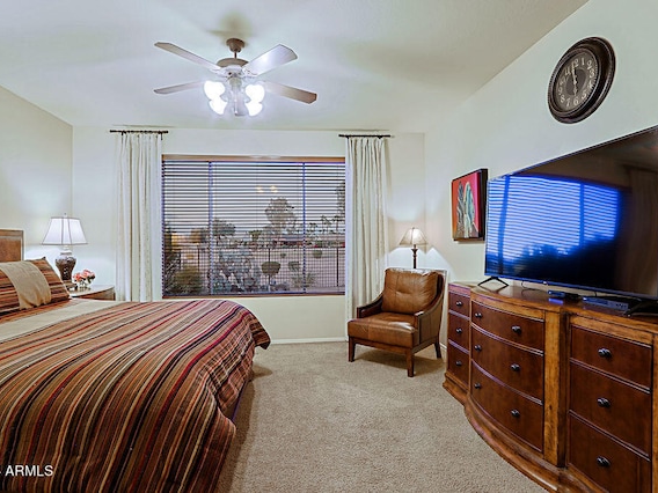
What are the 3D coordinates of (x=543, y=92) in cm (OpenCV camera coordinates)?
(151, -109, 265)

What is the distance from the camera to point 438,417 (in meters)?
2.65

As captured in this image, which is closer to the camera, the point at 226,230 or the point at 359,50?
the point at 359,50

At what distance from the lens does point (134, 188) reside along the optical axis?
14.9 feet

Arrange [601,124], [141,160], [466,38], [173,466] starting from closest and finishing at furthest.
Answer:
[173,466] → [601,124] → [466,38] → [141,160]

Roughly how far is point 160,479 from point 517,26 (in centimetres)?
313

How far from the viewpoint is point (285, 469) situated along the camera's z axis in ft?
6.72

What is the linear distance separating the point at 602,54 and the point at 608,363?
1.71 meters

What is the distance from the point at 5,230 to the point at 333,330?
3486 mm

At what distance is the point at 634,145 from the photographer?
5.51 ft

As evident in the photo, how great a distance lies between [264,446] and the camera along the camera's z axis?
228cm

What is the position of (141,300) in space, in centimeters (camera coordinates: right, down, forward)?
(-218, 63, 448)

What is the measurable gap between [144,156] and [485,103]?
3793 mm

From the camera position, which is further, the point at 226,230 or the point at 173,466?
the point at 226,230

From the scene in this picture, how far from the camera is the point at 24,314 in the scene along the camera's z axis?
268 cm

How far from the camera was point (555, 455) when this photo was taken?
186cm

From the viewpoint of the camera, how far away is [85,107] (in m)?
3.95

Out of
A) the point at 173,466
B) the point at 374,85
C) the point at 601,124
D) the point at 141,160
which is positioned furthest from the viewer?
the point at 141,160

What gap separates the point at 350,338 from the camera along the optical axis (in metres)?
3.88

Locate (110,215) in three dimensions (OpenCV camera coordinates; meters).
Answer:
(-2.62, -0.37, 4.63)

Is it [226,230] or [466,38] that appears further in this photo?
[226,230]

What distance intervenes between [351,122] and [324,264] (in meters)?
1.79

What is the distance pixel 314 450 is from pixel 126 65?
3.14 m
